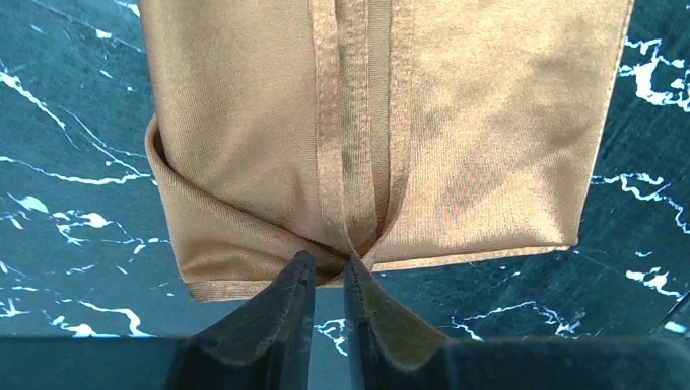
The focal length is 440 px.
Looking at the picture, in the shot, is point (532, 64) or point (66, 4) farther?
point (532, 64)

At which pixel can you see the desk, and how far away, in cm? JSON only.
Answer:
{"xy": [23, 164], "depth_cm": 15.3}

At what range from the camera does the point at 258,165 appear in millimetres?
153

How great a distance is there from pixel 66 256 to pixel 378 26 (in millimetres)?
148

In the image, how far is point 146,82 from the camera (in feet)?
0.490

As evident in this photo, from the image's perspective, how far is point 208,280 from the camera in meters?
0.162

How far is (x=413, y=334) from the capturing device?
0.079 metres

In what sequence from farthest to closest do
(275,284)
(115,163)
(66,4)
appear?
1. (115,163)
2. (66,4)
3. (275,284)

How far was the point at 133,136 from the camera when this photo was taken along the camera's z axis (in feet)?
0.510

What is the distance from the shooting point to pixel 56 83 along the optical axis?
14.5 centimetres

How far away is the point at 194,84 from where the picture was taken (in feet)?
0.460

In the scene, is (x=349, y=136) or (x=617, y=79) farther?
(x=617, y=79)

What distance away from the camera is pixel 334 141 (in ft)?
0.507

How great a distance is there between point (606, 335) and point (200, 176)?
22.8cm

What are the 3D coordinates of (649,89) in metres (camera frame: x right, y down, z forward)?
(0.125, -0.043, 0.183)

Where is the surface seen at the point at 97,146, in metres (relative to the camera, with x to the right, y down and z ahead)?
(-0.089, -0.017, 0.155)

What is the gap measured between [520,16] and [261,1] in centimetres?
9.0

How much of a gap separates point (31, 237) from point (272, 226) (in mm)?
95

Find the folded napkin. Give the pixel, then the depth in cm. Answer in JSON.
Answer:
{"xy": [480, 113], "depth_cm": 16.8}
